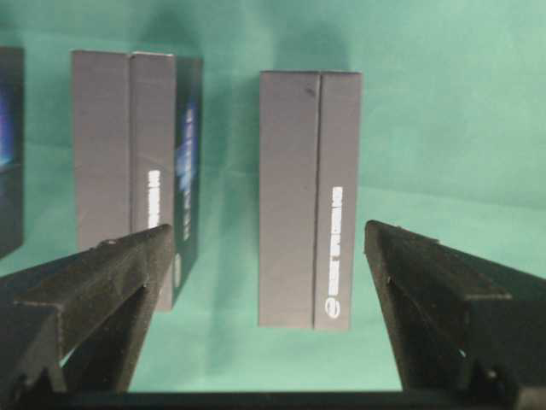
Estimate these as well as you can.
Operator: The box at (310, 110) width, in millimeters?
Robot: 52mm
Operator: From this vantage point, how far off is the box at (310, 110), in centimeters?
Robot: 28.8cm
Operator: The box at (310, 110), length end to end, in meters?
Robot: 0.142m
